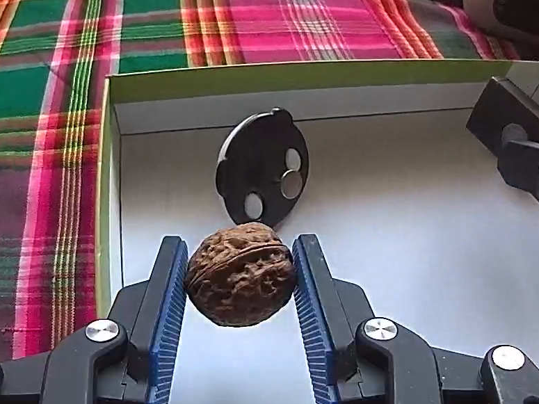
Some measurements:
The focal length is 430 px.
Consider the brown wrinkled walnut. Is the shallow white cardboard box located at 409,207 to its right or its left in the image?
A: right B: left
A: right
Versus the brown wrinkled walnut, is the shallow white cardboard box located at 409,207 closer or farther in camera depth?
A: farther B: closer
A: farther
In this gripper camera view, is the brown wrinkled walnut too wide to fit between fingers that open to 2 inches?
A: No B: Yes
A: No
